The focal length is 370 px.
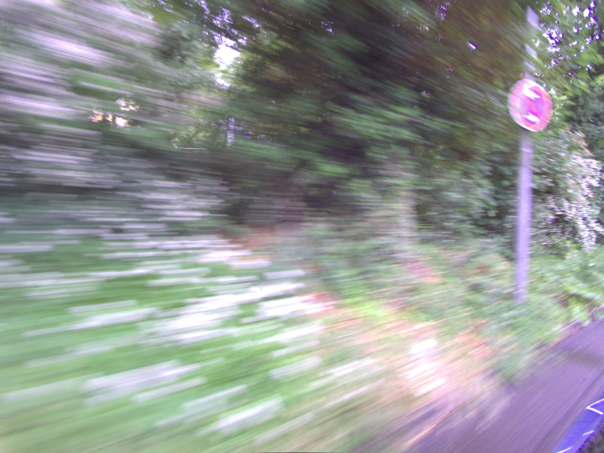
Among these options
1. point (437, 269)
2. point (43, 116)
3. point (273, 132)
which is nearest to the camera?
point (43, 116)

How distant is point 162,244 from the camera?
11.5 feet

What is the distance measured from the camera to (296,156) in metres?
4.57

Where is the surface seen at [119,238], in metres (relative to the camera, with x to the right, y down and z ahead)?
(-1.87, 0.12, 3.83)

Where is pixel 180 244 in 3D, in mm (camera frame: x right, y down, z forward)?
(-1250, 181, 3851)

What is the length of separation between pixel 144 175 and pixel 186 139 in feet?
4.37

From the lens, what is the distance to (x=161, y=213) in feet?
12.6

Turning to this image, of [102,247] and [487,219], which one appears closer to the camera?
[102,247]

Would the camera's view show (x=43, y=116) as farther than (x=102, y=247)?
No

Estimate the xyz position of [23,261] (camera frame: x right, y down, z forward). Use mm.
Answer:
(-2251, 273, 3004)

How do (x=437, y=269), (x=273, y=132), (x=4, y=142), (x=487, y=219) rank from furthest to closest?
(x=487, y=219), (x=437, y=269), (x=273, y=132), (x=4, y=142)

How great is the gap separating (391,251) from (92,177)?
333 cm

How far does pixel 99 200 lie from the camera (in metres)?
3.73

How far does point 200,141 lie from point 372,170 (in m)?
2.12

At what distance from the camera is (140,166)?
12.4ft

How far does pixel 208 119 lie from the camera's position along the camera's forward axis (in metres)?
3.53

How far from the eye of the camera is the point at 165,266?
3079mm

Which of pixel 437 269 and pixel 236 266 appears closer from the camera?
pixel 236 266

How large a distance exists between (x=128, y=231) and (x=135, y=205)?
26 centimetres

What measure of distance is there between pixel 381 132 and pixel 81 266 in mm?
3192

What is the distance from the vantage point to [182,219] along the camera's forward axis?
146 inches

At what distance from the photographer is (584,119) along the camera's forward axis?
14.6m

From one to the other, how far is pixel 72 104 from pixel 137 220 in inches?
43.6
